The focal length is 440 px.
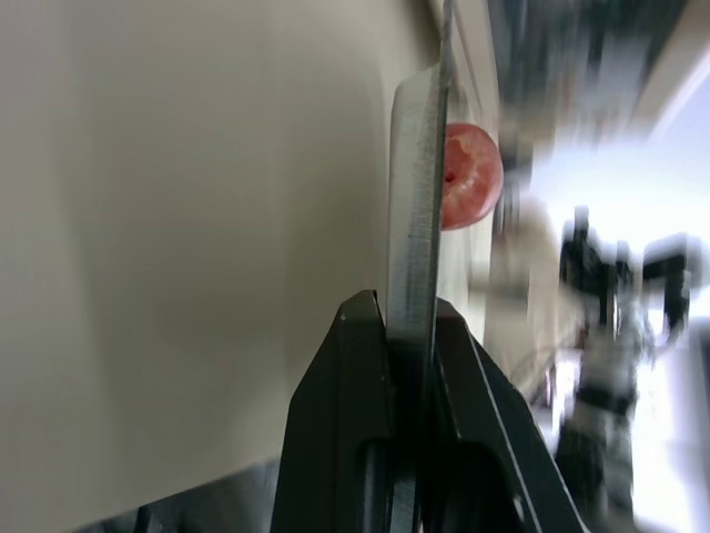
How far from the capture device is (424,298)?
6.3 centimetres

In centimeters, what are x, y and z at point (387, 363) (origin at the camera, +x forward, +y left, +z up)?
(6.6, -0.5, -1.4)

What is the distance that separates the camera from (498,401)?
0.207ft

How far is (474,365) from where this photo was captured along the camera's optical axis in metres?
0.065

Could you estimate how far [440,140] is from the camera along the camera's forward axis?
62 mm

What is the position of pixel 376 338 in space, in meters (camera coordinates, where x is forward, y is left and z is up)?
(0.070, -0.003, -0.011)

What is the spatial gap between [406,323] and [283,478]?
0.027 m

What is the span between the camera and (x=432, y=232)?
62mm

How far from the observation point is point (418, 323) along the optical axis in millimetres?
64

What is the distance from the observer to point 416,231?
6.3 centimetres

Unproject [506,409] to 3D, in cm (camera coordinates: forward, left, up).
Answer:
(6.2, -2.2, -2.0)

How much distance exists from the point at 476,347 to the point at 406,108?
0.130 ft

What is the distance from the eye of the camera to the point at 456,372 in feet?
0.208

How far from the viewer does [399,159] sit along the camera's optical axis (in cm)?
6.7
